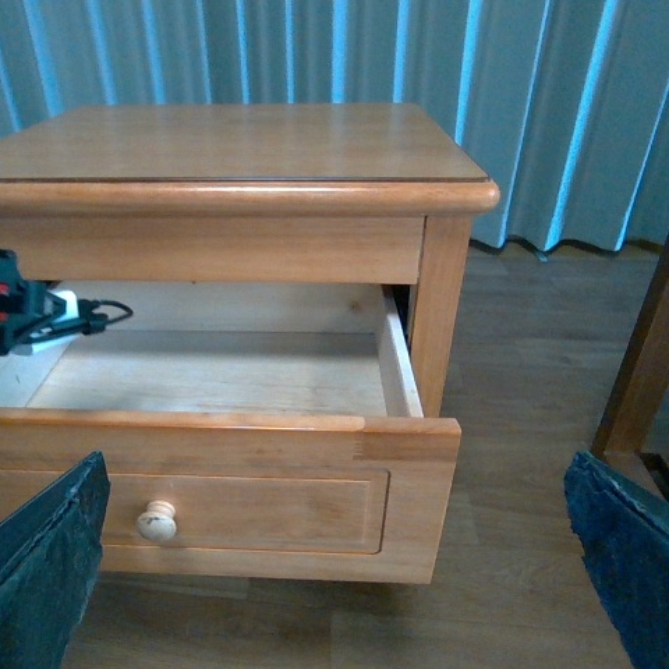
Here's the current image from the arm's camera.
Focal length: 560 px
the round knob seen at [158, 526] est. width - 2.3 cm.
